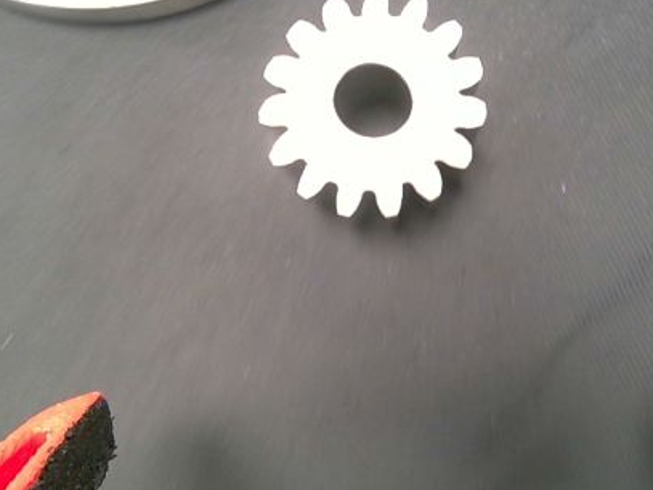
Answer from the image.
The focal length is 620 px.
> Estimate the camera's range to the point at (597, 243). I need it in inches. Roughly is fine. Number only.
5
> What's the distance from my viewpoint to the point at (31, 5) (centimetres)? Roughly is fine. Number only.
14
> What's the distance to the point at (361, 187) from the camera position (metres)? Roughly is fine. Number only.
0.11
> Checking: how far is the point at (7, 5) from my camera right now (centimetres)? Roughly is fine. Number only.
15
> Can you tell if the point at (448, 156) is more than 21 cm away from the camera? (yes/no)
no
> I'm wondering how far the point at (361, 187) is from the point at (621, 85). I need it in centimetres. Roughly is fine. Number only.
7
